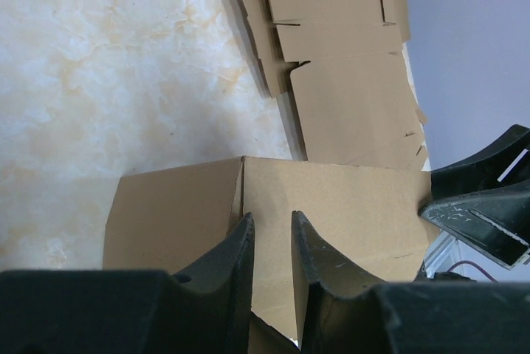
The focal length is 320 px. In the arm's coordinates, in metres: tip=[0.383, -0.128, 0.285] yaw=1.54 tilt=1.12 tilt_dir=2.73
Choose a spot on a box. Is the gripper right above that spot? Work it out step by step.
Box: at (179, 206)
Where the gripper would land: (260, 218)
Offset right in the image ≈ -0.015 m
Offset up in the image ≈ 0.007 m
Image right, in the arm's axes = (cos(yaw), sin(yaw)) = (cos(1.54), sin(1.54)) = (0.031, 1.000)
Image up, in the arm's axes = (-sin(yaw), cos(yaw)) = (-1.000, 0.031)
Move = offset right × image right + offset up × image up = -0.015 × (0.031, 1.000) + 0.007 × (-1.000, 0.031) = (-0.007, -0.015) m
Goal = tip + move = (0.383, -0.128) + (-0.007, -0.015) = (0.376, -0.143) m
Length of the move = √((-0.007)² + (-0.015)²) = 0.017 m
Lined up (within 0.02 m)? 0.017 < 0.02, so yes
